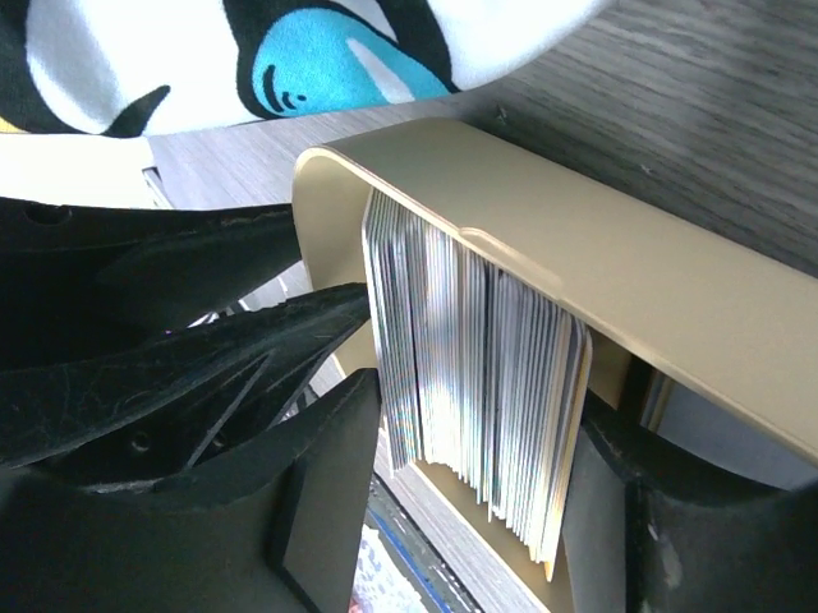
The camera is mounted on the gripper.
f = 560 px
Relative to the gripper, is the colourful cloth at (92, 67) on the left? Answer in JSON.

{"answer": true}

